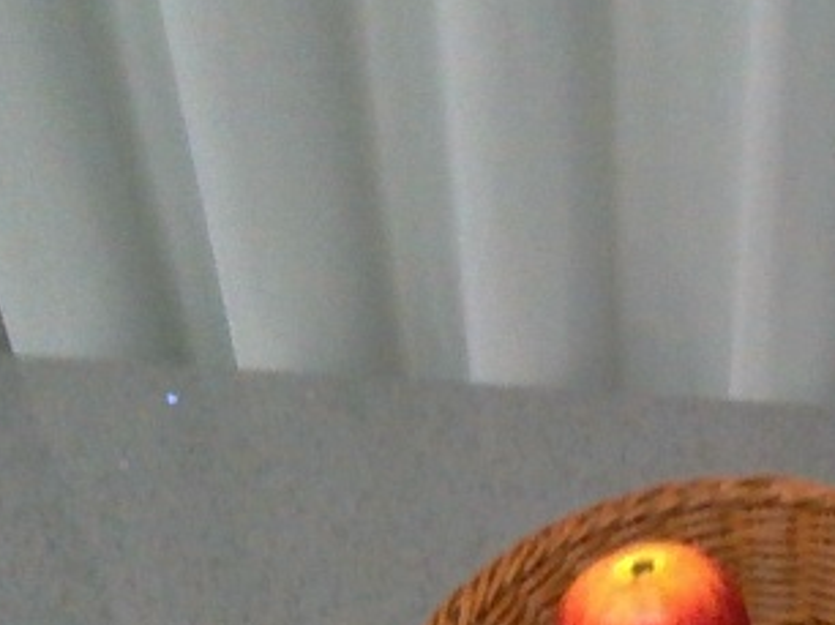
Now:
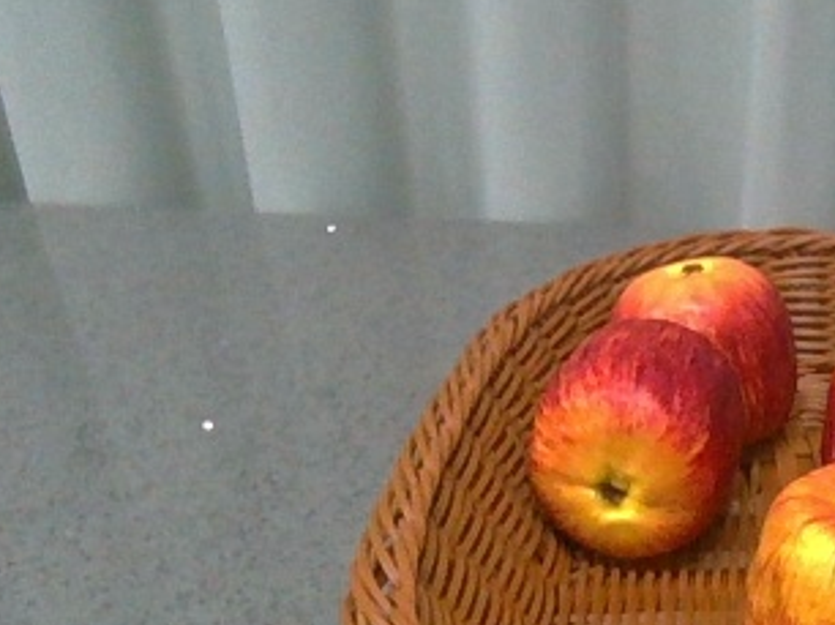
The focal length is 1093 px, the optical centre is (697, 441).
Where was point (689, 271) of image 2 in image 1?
[637, 572]
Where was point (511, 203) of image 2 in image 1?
[494, 363]
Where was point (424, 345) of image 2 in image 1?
[387, 562]
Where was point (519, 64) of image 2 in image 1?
[502, 227]
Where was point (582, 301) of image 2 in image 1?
[534, 577]
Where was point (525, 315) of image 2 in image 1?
[468, 609]
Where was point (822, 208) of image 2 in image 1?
[815, 364]
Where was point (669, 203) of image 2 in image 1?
[659, 358]
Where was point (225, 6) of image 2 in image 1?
[201, 171]
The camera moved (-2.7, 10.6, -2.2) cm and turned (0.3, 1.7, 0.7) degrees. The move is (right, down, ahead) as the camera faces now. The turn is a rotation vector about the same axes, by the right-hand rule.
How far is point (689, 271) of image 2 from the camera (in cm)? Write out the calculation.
Same point in image 1: (637, 572)
Lens distortion: small
Without the rotation = (637, 572) rotated by (-0.3, -1.7, -0.7) degrees = (606, 579)
Parallax in y = 579 - 271 = 308 px
Pixels from centre = 579 - 441 = 138 px
Depth = (focal length * move down - pixels from centre * move ahead) / parallax = (1093 * 10.6 - 138 * (-2.2)) / 308 = (11585.8 - (-303.6)) / 308 = 11889.4 / 308 = 38.6 cm
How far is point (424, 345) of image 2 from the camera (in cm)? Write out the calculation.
Same point in image 1: (387, 562)
Lens distortion: small
Without the rotation = (387, 562) rotated by (-0.3, -1.7, -0.7) degrees = (353, 573)
Parallax in y = 573 - 345 = 228 px
Pixels from centre = 573 - 441 = 132 px
Depth = (focal length * move down - pixels from centre * move ahead) / parallax = (1093 * 10.6 - 132 * (-2.2)) / 228 = (11585.8 - (-290.4)) / 228 = 11876.2 / 228 = 52.1 cm
